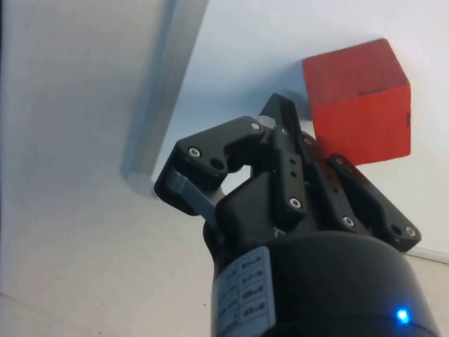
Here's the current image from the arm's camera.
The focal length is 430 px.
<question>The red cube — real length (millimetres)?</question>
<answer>roughly 72 millimetres</answer>
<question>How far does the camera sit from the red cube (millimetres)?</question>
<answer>roughly 218 millimetres</answer>
